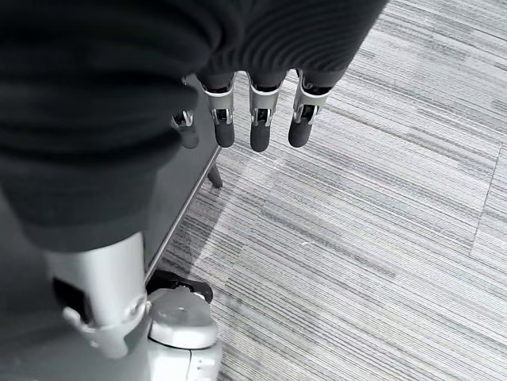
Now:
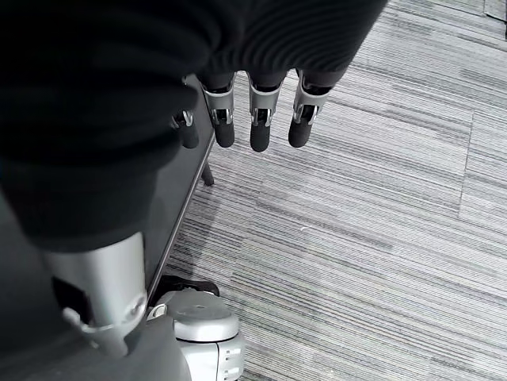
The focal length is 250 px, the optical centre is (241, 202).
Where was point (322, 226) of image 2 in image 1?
[324, 244]
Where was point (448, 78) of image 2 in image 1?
[478, 107]
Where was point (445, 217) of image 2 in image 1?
[456, 253]
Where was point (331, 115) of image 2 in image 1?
[349, 132]
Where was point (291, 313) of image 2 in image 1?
[281, 327]
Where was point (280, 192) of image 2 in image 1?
[287, 204]
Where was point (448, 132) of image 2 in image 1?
[471, 164]
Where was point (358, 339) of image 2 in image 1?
[347, 365]
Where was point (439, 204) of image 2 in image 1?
[451, 238]
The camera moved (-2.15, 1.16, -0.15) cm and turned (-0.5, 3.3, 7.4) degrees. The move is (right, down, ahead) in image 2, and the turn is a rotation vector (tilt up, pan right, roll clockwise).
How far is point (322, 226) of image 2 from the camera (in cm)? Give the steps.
Same point in image 1: (324, 244)
Lens distortion: small
Without the rotation = (324, 244) rotated by (0.5, -3.3, -7.4) degrees = (313, 231)
Shift in x = 313 − 322 = -9 px, too small to triangulate
Depth by eye ≈ 58.3 cm
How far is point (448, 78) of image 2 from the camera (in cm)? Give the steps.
Same point in image 1: (478, 107)
Lens distortion: small
Without the rotation = (478, 107) rotated by (0.5, -3.3, -7.4) degrees = (440, 82)
Shift in x = 440 − 448 = -8 px, too small to triangulate
Depth by eye ≈ 65.3 cm
